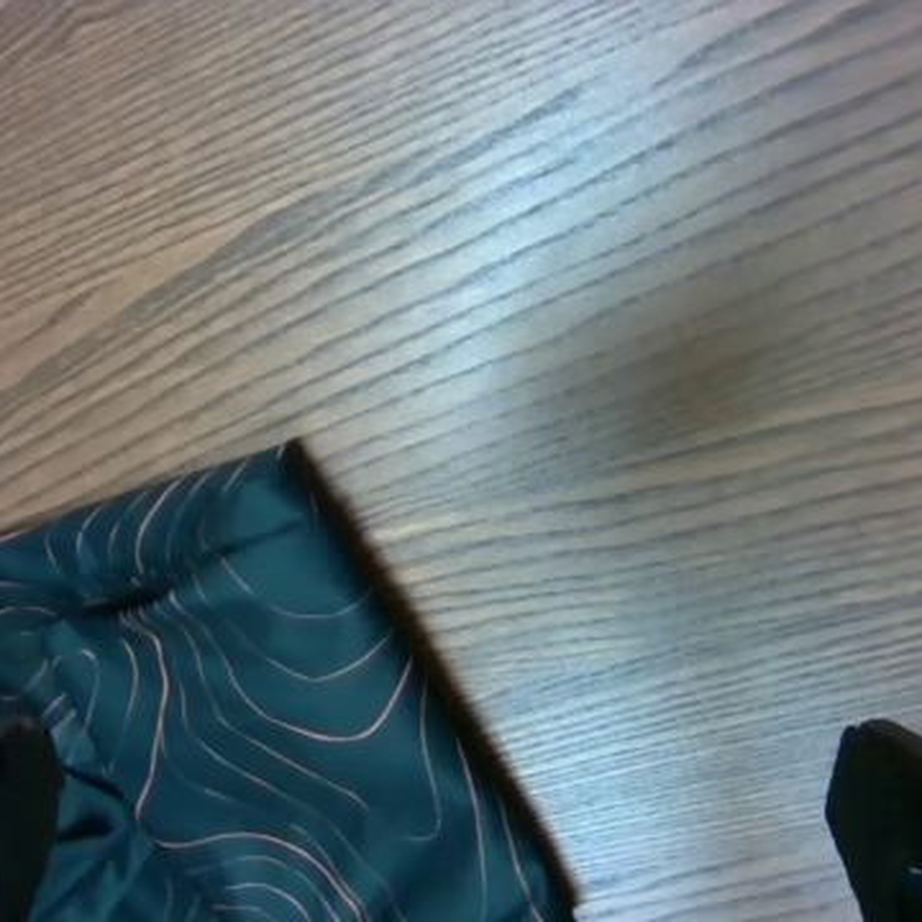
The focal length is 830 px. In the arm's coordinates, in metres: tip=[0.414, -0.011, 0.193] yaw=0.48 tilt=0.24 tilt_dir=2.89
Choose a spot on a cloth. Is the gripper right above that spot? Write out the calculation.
Cloth: pixel (170, 623)
Where the gripper would land: (551, 407)
Error right in the image ≈ -0.143 m
Error up in the image ≈ -0.089 m
Image right, in the arm's axes = (cos(yaw), sin(yaw)) = (cos(0.48), sin(0.48)) = (0.887, 0.462)
Image up, in the arm's axes = (-sin(yaw), cos(yaw)) = (-0.462, 0.887)
Move = error right × image right + error up × image up = -0.143 × (0.887, 0.462) + (-0.089) × (-0.462, 0.887) = (-0.086, -0.145) m
New position = tip + move = (0.414, -0.011) + (-0.086, -0.145) = (0.328, -0.156) m
Length of the move = √((-0.086)² + (-0.145)²) = 0.169 m
Lined up (within 0.02 m)? 0.169 ≥ 0.02, so no
